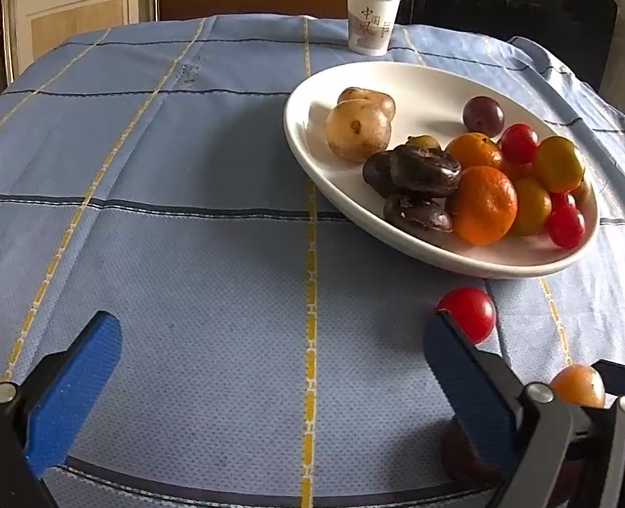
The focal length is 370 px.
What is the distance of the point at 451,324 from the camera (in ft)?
0.345

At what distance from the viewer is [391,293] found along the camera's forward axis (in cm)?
20.4

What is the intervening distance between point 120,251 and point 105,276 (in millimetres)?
19

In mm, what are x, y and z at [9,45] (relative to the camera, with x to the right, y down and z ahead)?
(-1118, -751, 866)

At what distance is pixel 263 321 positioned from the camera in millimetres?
186

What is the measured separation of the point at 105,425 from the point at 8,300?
0.345 ft

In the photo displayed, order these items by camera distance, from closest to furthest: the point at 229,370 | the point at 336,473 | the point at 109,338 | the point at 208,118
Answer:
the point at 109,338, the point at 336,473, the point at 229,370, the point at 208,118

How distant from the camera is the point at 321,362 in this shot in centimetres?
17.4

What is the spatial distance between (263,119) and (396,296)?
194mm

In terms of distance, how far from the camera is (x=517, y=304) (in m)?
0.204

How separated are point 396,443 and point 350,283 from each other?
0.090m

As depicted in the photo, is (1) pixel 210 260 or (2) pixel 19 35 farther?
(2) pixel 19 35

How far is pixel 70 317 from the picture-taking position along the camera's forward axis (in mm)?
171

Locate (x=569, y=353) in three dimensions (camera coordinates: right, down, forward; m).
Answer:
(0.160, 0.066, 0.184)

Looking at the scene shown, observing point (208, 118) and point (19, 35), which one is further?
point (19, 35)

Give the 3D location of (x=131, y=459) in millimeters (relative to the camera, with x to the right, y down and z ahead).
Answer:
(-76, 94, 132)

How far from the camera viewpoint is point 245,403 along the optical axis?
0.517ft

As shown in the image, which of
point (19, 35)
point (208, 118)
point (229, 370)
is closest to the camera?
point (229, 370)

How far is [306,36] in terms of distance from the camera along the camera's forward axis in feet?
1.498

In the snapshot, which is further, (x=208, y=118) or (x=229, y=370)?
(x=208, y=118)

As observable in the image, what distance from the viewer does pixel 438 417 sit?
160 millimetres

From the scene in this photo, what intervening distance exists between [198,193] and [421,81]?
0.248m

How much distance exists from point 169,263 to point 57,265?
7.6 centimetres
